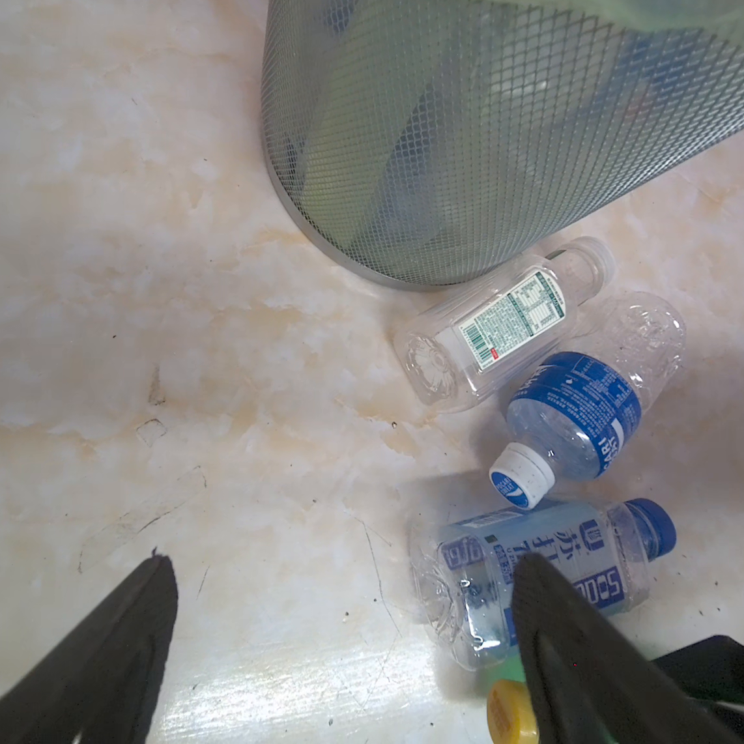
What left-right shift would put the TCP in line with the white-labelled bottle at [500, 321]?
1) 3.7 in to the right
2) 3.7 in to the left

1) 3.7 in to the right

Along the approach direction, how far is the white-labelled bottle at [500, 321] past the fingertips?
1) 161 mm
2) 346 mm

1) 161 mm

